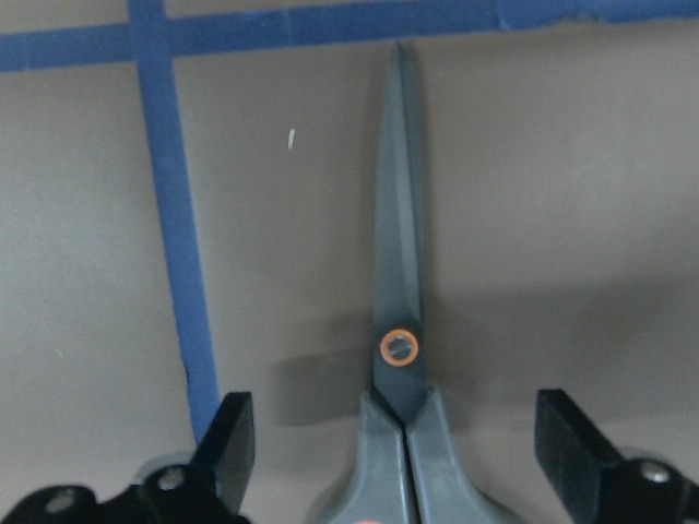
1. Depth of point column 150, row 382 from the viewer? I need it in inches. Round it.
Roughly 6 inches from the viewpoint.
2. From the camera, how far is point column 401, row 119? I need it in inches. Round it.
6 inches or so.
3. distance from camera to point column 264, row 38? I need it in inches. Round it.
Close to 6 inches.
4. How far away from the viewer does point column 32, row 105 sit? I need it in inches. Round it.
Looks like 6 inches.
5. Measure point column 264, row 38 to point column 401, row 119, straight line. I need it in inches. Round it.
It comes to 2 inches.
